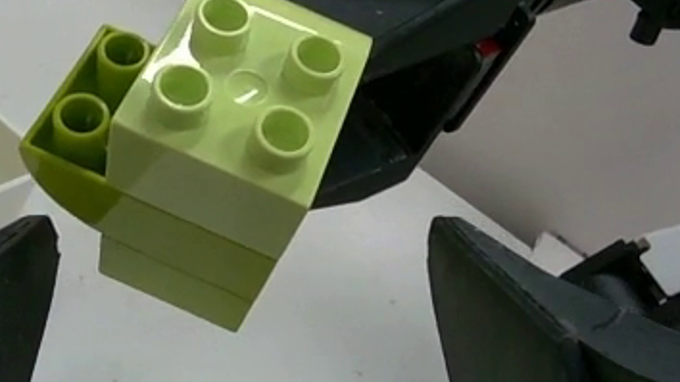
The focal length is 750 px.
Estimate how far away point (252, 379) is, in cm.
44.6
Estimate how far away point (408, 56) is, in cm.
17.5
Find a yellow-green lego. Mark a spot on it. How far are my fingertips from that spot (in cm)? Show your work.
Where the fingertips would meet: at (250, 232), depth ≈ 14.9 cm
Yellow-green lego: at (227, 125), depth ≈ 11.7 cm
Ahead = object depth − fingertip depth = 11.7 − 14.9 = -3.2 cm
Right of the fingertips ≈ -0.2 cm
Down from the fingertips ≈ -2.0 cm
Straight-line distance = √(ahead² + right² + down²) = √((-3.2)² + (-0.2)² + (-2.0)²) = 3.8 cm
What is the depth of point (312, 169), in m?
0.116
